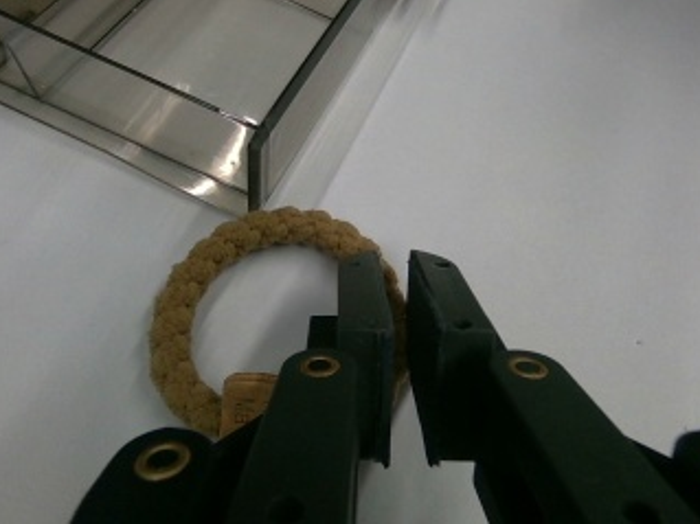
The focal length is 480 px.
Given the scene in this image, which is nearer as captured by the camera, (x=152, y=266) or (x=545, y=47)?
(x=152, y=266)

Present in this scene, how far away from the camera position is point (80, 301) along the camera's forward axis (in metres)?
0.107

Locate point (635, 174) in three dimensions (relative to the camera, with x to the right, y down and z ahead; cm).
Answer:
(8.7, -2.7, 14.5)

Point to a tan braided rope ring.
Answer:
[216,316]

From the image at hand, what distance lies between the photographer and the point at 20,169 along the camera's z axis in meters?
0.118

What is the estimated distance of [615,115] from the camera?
6.08 inches

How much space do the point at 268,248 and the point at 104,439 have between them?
0.054m

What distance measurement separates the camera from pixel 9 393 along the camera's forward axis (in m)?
0.097

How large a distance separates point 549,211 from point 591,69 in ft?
0.212

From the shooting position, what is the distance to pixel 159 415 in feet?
0.325

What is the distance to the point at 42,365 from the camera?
0.100 meters

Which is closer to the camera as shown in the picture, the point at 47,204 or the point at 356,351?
the point at 356,351

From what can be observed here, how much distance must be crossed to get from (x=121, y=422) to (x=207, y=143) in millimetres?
64

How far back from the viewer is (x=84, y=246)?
0.112 meters

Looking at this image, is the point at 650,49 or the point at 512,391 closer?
the point at 512,391

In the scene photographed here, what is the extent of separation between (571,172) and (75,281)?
0.448 ft

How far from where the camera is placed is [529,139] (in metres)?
0.145

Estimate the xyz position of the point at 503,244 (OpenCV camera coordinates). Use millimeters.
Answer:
(41, -5, 128)
